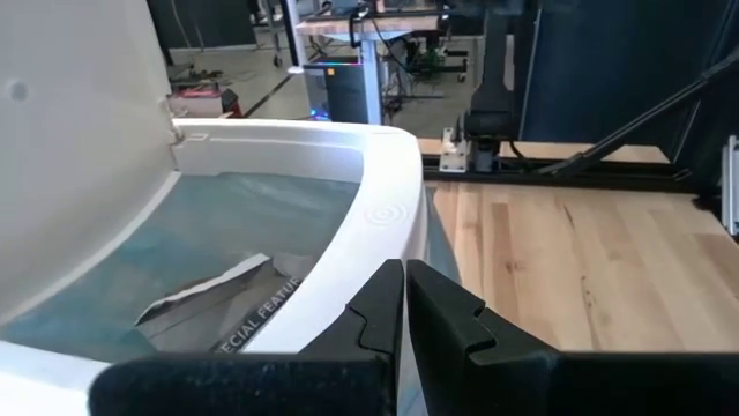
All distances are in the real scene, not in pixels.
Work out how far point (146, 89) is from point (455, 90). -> 10.9 ft.
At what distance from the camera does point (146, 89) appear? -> 0.8 ft.
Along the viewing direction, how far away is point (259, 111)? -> 10.0 ft.
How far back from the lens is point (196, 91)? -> 8.2 ft.
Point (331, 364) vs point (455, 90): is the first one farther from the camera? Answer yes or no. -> No.
